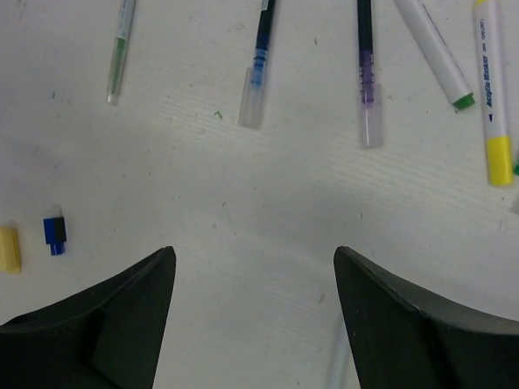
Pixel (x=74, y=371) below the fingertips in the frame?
Yes.
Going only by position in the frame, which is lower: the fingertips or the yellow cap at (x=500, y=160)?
The fingertips.
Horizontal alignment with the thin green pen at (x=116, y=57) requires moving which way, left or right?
Left.
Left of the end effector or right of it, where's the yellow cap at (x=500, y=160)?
Right.
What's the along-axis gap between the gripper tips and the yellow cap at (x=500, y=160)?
7.3 centimeters.
